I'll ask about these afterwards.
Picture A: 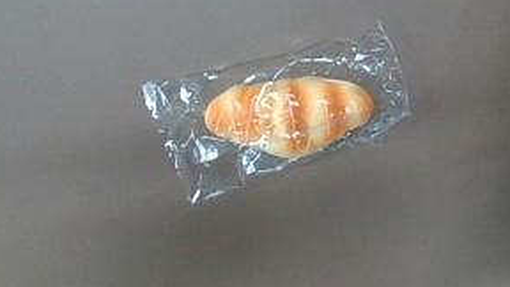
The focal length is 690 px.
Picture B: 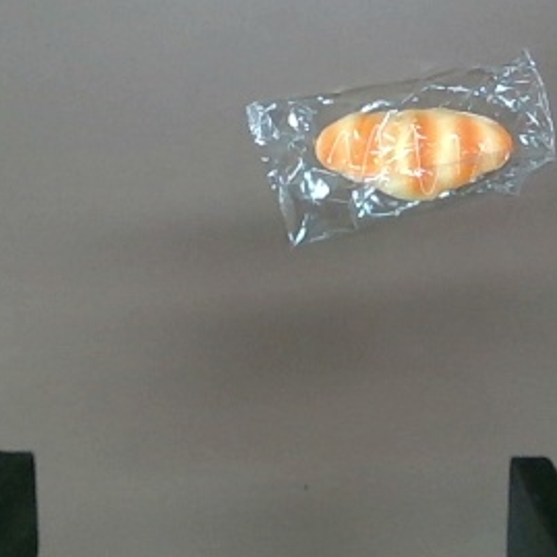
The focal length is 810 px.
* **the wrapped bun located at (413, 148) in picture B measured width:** 2.4 inches
